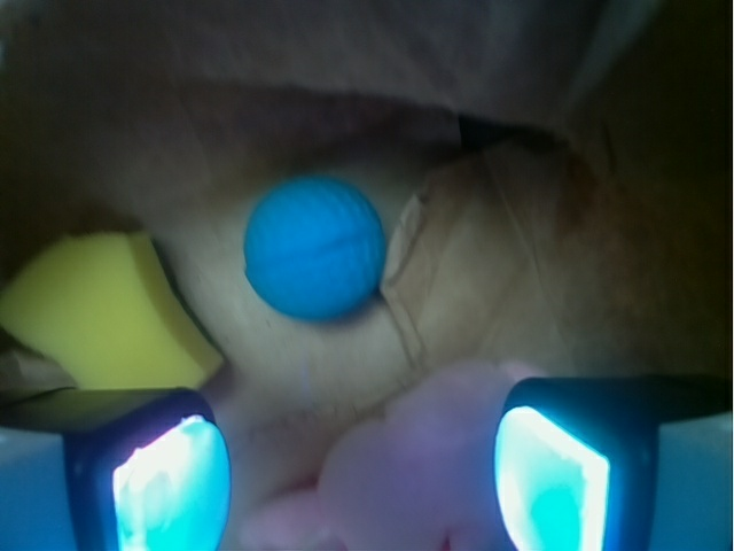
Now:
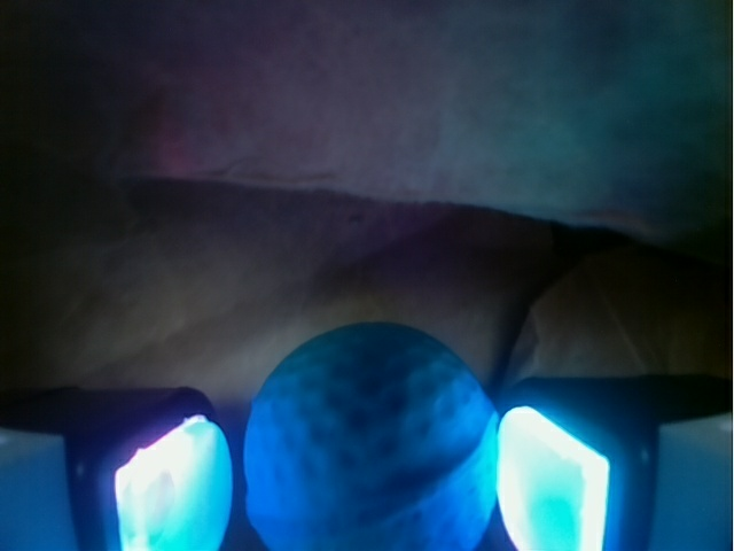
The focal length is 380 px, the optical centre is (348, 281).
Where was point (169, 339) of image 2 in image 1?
[197, 191]
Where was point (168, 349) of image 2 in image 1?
[196, 197]
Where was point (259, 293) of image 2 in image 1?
[254, 164]
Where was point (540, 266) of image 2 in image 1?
[451, 157]
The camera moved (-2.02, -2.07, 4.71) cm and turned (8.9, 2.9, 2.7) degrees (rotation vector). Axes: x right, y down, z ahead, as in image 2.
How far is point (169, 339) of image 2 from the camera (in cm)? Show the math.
Same point in image 1: (197, 191)
Lens distortion: small
Without the rotation = (197, 191) rotated by (-8.9, -2.9, -2.7) degrees = (175, 258)
Disparity in y = 258 − 339 = -81 px
Pixels from centre = 258 − 281 = -23 px
Depth = (focal length × move down − pixels from centre × move ahead) ÷ disparity = (380 × (-2.07) − (-23) × 4.71) ÷ (-81) = (-786.6 − (-108.33)) ÷ (-81) = -678.27 ÷ (-81) = 8.4 cm
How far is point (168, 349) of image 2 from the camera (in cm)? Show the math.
Same point in image 1: (196, 197)
Lens distortion: small
Without the rotation = (196, 197) rotated by (-8.9, -2.9, -2.7) degrees = (174, 264)
Disparity in y = 264 − 349 = -85 px
Pixels from centre = 264 − 281 = -17 px
Depth = (focal length × move down − pixels from centre × move ahead) ÷ disparity = (380 × (-2.07) − (-17) × 4.71) ÷ (-85) = (-786.6 − (-80.07)) ÷ (-85) = -706.53 ÷ (-85) = 8.3 cm
